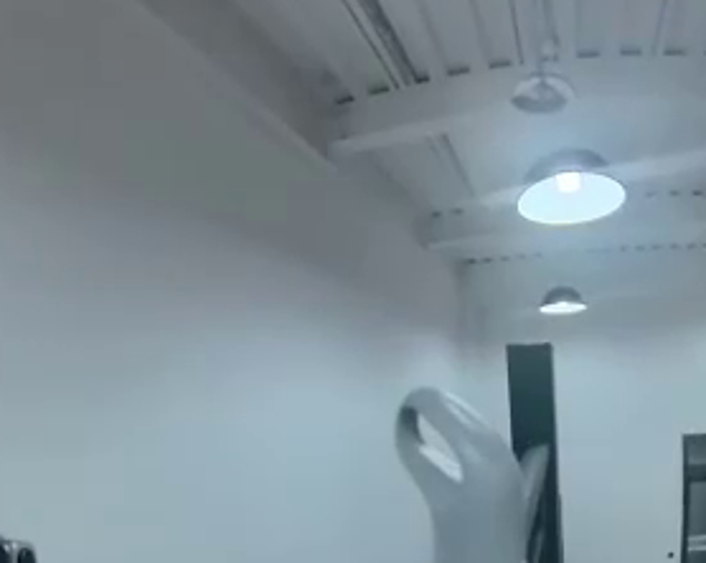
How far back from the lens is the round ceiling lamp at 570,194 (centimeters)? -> 168.0
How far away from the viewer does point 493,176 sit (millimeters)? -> 3494
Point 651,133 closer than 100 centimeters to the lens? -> no
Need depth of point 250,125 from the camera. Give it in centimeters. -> 215.5
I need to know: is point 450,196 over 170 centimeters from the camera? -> yes
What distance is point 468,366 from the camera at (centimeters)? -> 534.9
